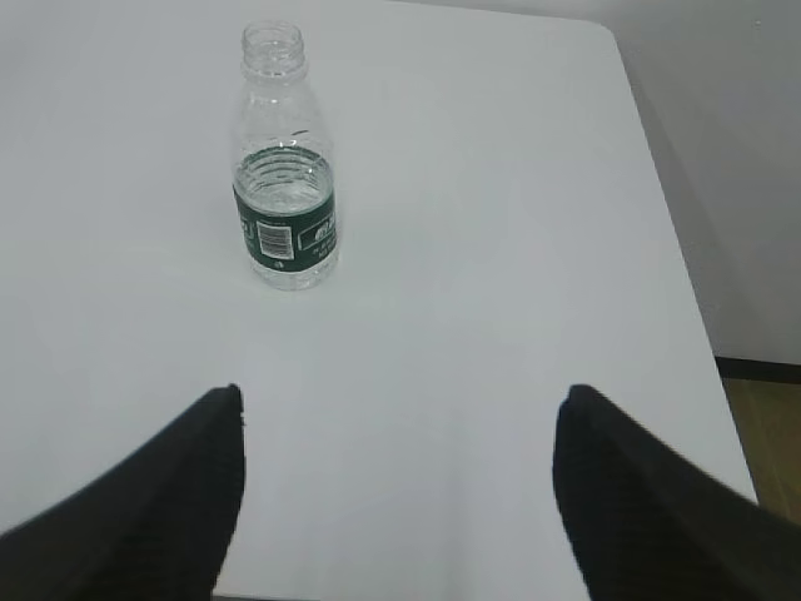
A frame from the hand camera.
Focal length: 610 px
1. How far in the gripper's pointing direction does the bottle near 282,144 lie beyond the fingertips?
approx. 0.234 meters
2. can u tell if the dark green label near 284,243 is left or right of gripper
left
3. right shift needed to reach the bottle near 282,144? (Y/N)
N
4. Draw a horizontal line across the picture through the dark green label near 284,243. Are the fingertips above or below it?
below
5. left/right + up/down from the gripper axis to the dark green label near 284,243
0.064 meters left and 0.061 meters down
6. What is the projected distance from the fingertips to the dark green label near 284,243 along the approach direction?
approx. 0.248 meters
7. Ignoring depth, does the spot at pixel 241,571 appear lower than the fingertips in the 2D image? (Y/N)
Y
